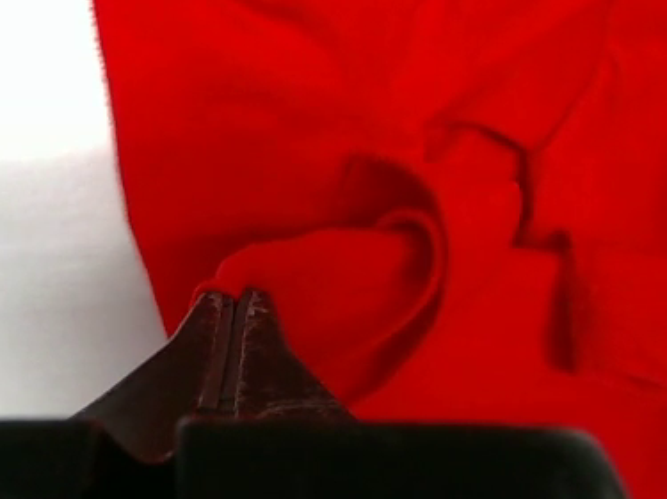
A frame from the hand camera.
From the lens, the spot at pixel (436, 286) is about 24 cm away.
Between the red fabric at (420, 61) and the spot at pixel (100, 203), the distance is 12 cm.
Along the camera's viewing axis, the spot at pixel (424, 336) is 24 cm out.
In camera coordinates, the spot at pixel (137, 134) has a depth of 22 cm.
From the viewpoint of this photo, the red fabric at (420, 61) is 23 cm away.
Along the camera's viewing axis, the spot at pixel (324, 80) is 23 cm out.
